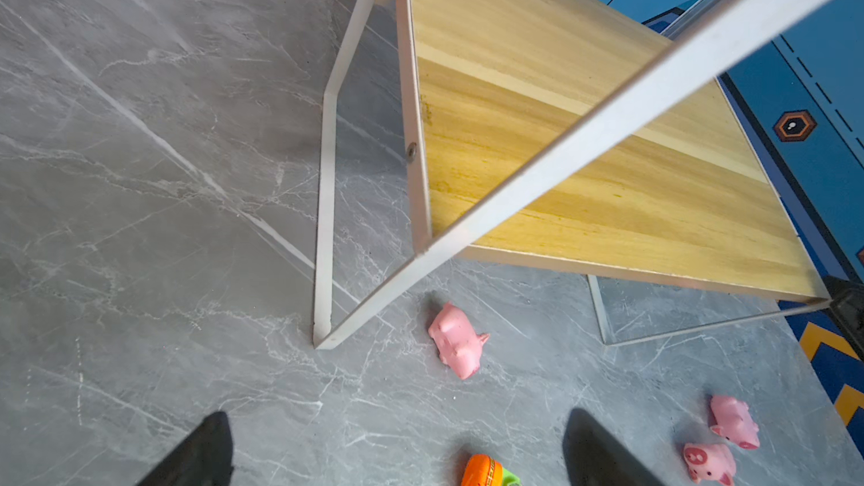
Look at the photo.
Input: Advance the TCP 20 centimetres along its approach direction: would it remain short of the pink pig @ <457, 341>?
Output: Nope
Input: Measure the sideways offset of the pink pig @ <457, 341> from the jaws. Report lengths in cm.
Output: 3.9 centimetres right
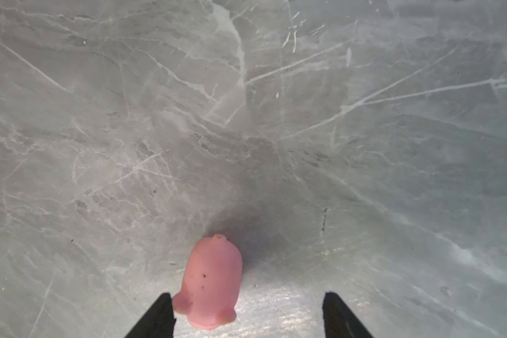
Input: Advance the TCP 3 centimetres along its approach direction: would it remain short of the pink pig?
Output: Nope
Input: Measure the sideways offset of the pink pig from the jaws. Report lengths in cm.
Output: 2.3 centimetres left
